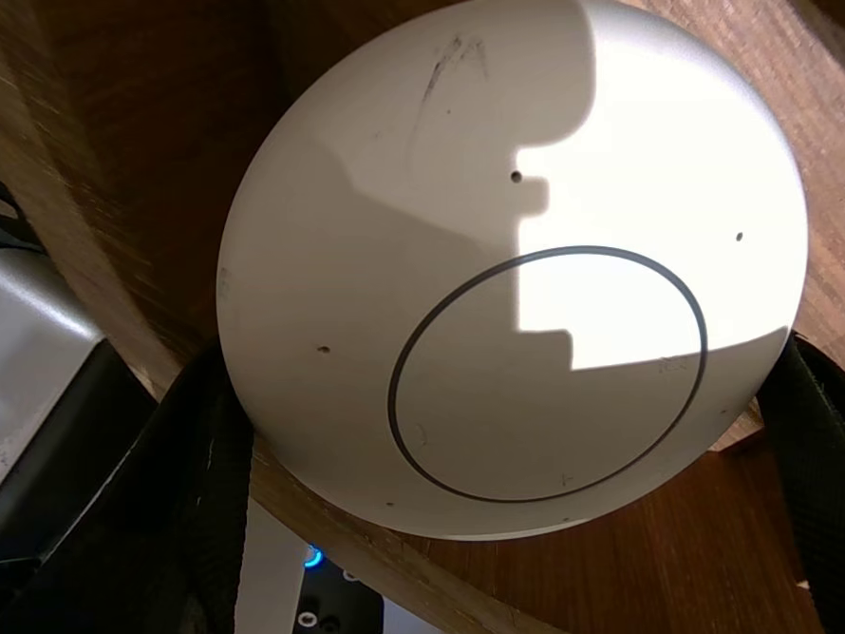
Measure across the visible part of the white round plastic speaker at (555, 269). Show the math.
Actual size ≈ 8.2 cm
Edges: (219, 269), (804, 269)
Size in pixels = 804 − 219 = 585 px
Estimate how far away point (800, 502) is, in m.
0.09
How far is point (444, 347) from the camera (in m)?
0.08
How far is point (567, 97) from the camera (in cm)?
6.8
